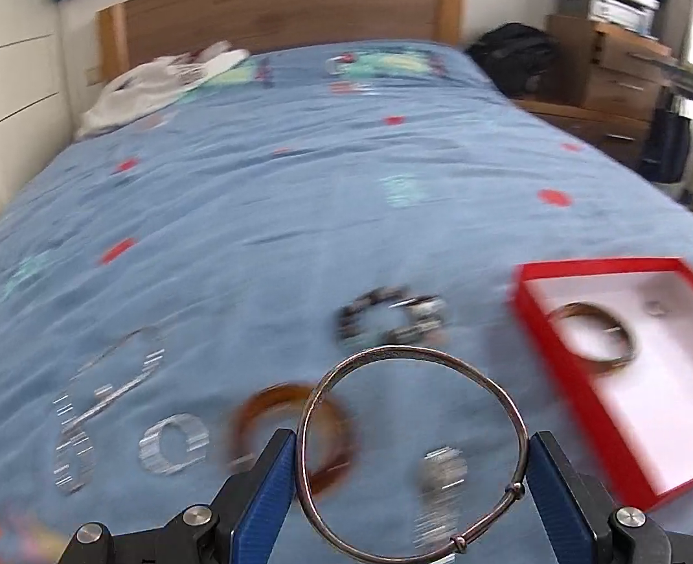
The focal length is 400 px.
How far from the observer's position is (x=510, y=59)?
1345 millimetres

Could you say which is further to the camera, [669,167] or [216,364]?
[669,167]

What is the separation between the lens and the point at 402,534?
17.7 cm

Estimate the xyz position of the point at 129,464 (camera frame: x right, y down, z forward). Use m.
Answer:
(-0.149, 0.112, 0.217)

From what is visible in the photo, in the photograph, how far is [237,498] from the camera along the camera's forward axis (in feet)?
0.25

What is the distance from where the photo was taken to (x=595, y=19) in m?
1.20

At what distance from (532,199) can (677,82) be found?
132.7 cm

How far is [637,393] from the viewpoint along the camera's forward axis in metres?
0.23

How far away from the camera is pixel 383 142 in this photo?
0.64m

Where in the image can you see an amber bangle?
[268,404]

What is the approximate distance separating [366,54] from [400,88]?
0.991 feet

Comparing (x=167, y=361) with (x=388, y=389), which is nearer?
(x=388, y=389)

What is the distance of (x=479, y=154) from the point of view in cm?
59.0

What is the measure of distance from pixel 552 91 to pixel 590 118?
260 mm

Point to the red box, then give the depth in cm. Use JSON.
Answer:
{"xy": [574, 403], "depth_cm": 21.5}

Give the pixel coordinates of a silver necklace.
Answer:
(107, 390)

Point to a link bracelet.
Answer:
(438, 494)

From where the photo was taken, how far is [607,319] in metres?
0.28

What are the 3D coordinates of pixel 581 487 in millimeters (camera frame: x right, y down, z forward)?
(51, 45, 68)

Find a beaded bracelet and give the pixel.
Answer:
[392,316]

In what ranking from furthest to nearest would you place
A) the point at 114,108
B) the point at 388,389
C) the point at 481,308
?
the point at 114,108
the point at 481,308
the point at 388,389

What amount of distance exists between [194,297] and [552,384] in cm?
29.5

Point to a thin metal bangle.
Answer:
(405, 349)
